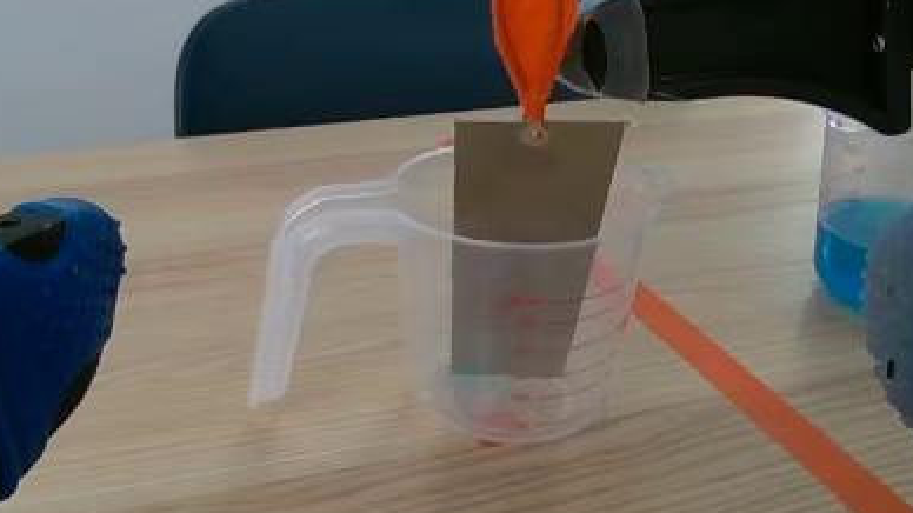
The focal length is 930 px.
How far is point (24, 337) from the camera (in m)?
0.098
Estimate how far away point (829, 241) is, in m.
0.413
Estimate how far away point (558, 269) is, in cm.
28.8
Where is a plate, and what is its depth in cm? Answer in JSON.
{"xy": [535, 229], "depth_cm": 29.2}
